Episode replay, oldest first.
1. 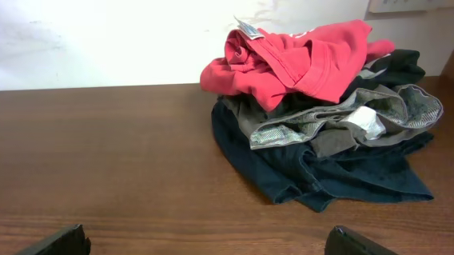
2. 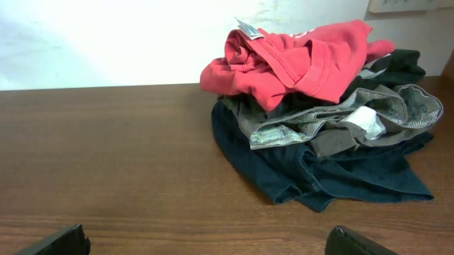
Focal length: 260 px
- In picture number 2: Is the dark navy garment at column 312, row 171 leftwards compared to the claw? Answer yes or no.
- no
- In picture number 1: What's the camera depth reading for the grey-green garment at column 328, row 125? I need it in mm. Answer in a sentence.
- It's about 301 millimetres away.
